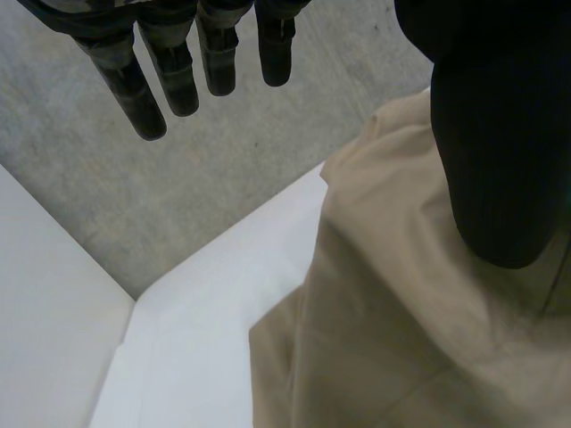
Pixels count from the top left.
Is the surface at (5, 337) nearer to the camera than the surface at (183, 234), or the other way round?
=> surface at (5, 337)
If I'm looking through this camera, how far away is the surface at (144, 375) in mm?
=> 390
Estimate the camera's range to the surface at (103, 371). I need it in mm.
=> 449
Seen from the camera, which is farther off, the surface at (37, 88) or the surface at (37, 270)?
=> surface at (37, 88)
